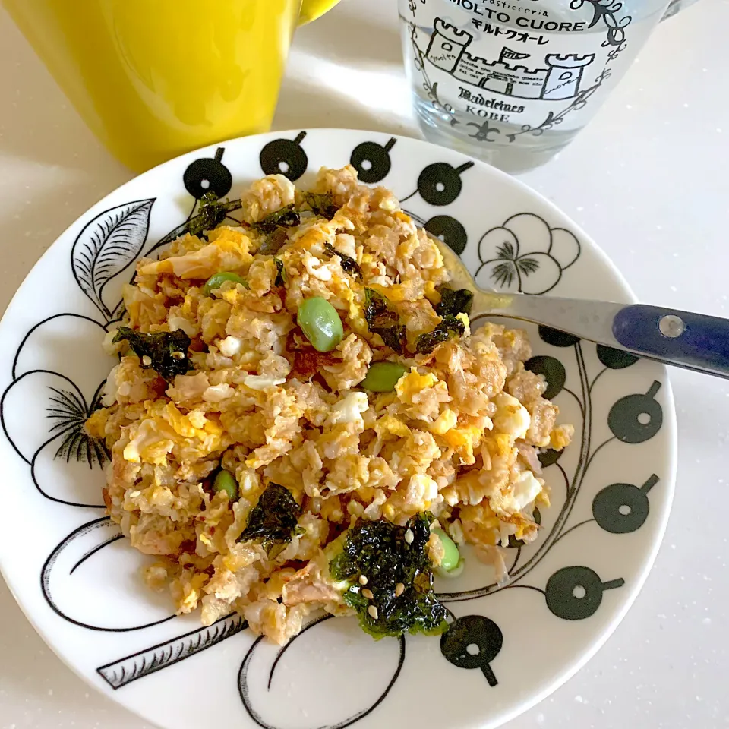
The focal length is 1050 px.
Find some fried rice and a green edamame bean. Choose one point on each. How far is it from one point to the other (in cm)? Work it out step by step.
Fried rice: pixel (310, 405), depth ≈ 30.7 cm
Green edamame bean: pixel (320, 323), depth ≈ 30.4 cm
Gap in the image plane ≈ 2.4 cm
Depth gap = 30.7 − 30.4 = 0.3 cm
Straight-line distance = √(gap in the image plane² + depth gap²) = √(2.4² + 0.3²) = 2.4 cm
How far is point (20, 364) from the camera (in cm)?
30.5
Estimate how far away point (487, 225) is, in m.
0.34
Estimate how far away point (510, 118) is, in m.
0.35
